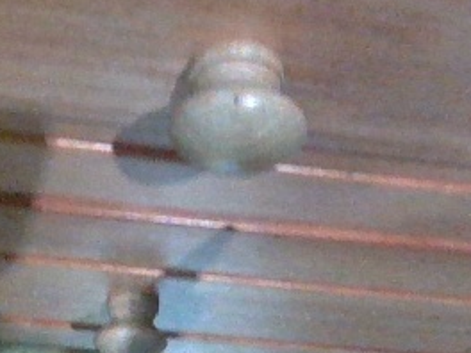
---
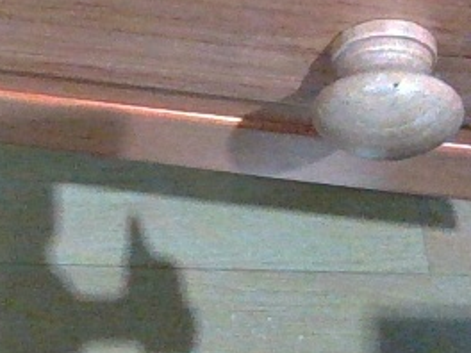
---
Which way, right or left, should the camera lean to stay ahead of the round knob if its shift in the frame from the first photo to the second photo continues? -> Right.
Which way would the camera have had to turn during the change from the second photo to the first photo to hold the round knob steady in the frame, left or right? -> Left.
